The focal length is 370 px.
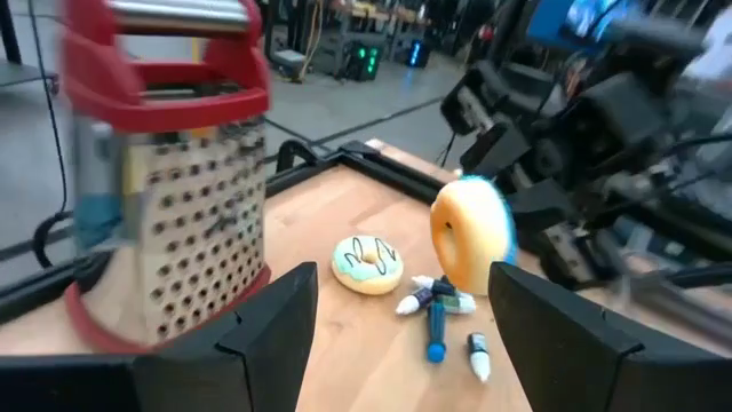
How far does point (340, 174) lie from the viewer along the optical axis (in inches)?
25.22

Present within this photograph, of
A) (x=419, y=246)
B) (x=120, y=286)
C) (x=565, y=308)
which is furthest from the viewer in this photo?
(x=419, y=246)

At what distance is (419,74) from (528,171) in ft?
19.004

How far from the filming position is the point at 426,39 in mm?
5529

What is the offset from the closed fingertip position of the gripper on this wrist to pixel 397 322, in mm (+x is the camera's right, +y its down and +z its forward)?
(19, 98, 278)

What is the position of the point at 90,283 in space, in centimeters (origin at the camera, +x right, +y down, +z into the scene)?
(-19.8, 5.2, 26.1)

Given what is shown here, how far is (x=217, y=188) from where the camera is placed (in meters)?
0.252

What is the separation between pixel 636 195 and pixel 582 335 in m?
0.847

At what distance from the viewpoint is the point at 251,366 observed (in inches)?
2.40

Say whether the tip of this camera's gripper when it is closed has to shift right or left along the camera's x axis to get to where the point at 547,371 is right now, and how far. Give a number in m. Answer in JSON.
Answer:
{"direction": "right", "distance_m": 0.028}

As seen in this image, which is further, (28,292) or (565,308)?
(28,292)

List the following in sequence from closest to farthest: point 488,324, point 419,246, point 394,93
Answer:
point 488,324 → point 419,246 → point 394,93

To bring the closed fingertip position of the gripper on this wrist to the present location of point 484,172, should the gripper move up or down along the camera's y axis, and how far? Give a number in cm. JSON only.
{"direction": "up", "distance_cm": 4.6}

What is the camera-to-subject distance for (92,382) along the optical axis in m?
0.036

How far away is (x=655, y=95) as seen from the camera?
0.861 feet

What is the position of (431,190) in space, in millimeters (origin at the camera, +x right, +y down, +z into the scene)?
(108, -34, 640)

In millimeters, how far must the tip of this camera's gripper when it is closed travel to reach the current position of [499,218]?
111

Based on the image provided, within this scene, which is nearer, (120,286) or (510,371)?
(120,286)

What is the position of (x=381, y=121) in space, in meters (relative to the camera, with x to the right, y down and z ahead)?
(0.120, -0.866, 3.644)

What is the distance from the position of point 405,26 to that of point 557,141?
18.957 feet

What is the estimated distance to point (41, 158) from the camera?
6.064 ft

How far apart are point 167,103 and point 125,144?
3.2cm

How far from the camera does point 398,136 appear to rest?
133.80 inches

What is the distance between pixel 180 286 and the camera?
0.261 m

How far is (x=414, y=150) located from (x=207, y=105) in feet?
10.016

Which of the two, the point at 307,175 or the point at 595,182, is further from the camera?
the point at 307,175

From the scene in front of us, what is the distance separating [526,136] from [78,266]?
34.1 centimetres
